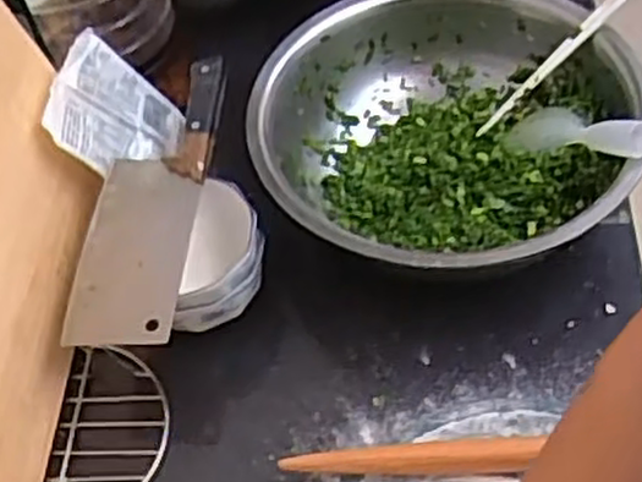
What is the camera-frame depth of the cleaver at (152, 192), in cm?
71.6
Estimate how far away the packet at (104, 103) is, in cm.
78.5
